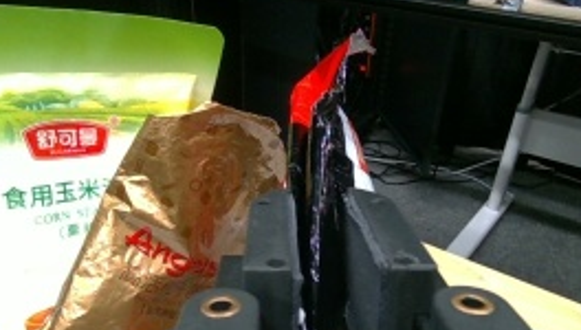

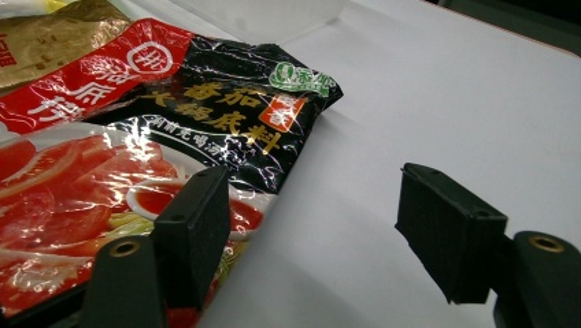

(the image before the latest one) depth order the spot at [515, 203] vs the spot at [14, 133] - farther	The spot at [515, 203].
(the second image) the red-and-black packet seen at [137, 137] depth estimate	0.13 meters.
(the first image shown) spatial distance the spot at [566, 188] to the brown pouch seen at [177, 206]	1.95 meters.
